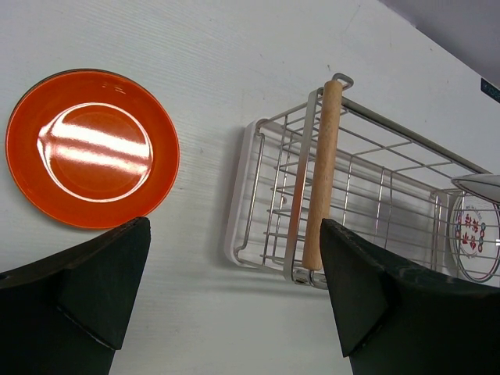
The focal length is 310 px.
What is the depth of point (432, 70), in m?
0.622
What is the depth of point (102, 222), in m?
0.297
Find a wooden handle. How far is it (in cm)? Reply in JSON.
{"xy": [332, 93], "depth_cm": 23.5}
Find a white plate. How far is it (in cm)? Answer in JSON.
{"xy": [473, 230], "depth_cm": 66.6}
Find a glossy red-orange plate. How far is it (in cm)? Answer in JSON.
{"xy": [92, 144], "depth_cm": 30.6}
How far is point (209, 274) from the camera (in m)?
0.366
